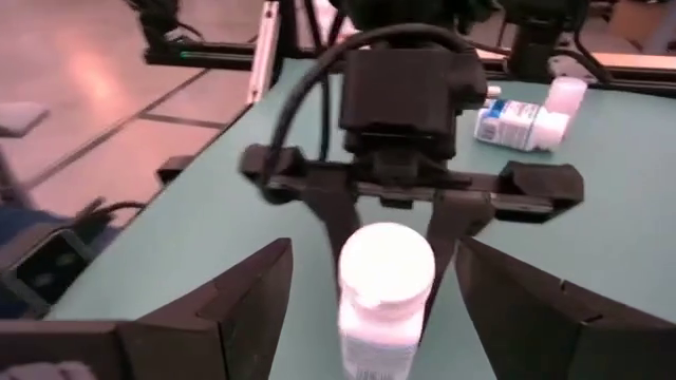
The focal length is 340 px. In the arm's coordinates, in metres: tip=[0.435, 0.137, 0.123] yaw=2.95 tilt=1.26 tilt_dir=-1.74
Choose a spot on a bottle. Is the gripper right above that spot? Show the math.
Bottle: at (386, 280)
Spot straight below the gripper: (371, 297)
Error right in the image ≈ 0.006 m
Error up in the image ≈ 0.006 m
Image right, in the arm's axes = (cos(yaw), sin(yaw)) = (cos(2.95), sin(2.95)) = (-0.982, 0.190)
Image up, in the arm's axes = (-sin(yaw), cos(yaw)) = (-0.190, -0.982)
Move = error right × image right + error up × image up = 0.006 × (-0.982, 0.190) + 0.006 × (-0.190, -0.982) = (-0.007, -0.005) m
Target = tip + move = (0.435, 0.137) + (-0.007, -0.005) = (0.428, 0.132) m
Distance to move = √((-0.007)² + (-0.005)²) = 0.009 m
Lined up (within 0.02 m)? 0.009 < 0.02, so yes
